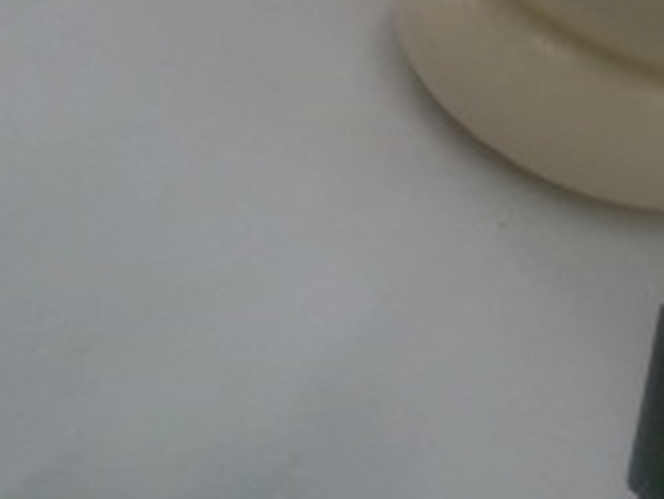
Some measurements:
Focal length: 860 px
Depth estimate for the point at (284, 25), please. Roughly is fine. 21 centimetres
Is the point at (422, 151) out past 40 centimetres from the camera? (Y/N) N
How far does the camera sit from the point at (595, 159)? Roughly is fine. 17 centimetres
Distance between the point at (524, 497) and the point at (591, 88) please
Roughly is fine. 7 centimetres
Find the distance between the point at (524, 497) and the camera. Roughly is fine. 14 centimetres
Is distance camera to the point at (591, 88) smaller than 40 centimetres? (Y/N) Y
